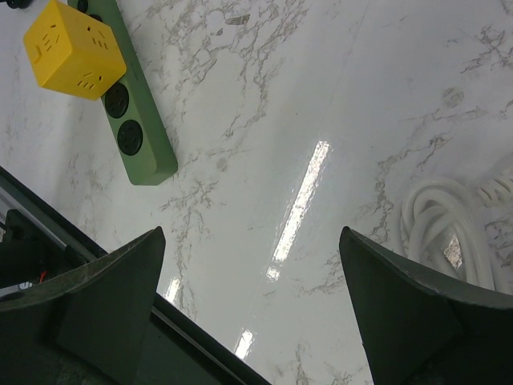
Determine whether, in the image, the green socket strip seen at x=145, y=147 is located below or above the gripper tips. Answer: above
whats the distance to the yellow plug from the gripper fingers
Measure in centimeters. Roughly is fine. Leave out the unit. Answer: 25
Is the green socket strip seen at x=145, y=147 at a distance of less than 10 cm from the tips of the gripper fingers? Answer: no
